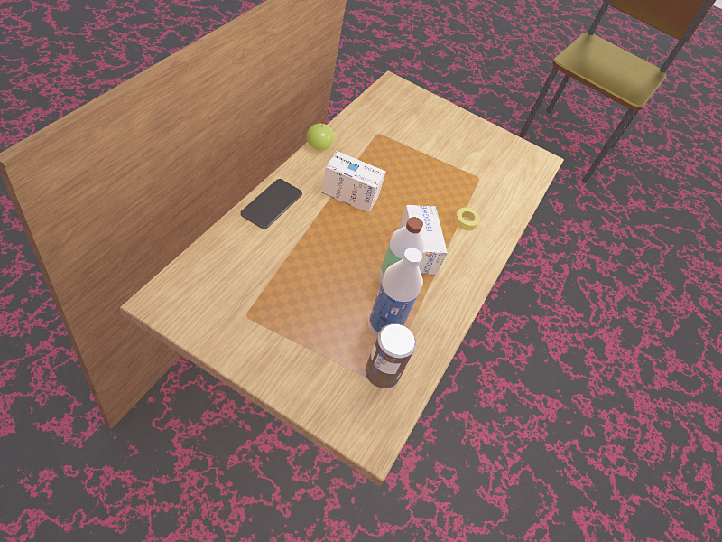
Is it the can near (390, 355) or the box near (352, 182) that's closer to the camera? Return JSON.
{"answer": "can"}
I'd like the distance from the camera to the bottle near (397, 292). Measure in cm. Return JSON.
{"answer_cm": 97.9}
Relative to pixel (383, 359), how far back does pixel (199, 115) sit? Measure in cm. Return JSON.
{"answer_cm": 30.2}
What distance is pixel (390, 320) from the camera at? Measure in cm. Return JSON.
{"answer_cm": 104.4}
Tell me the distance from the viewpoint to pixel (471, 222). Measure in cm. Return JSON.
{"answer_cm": 130.7}
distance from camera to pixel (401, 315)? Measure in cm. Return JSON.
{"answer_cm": 103.4}
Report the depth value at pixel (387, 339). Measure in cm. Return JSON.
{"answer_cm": 95.3}
